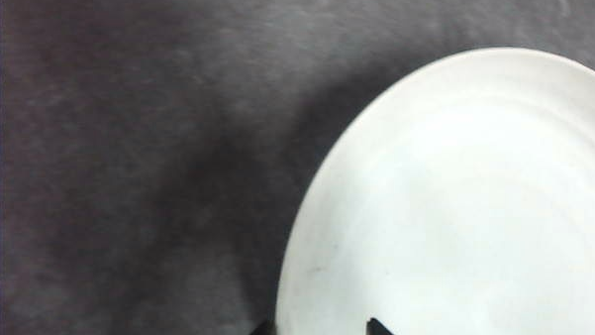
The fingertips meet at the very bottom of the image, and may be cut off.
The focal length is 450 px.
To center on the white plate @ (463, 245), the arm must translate right.
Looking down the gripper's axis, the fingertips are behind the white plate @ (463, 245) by 0.062m.
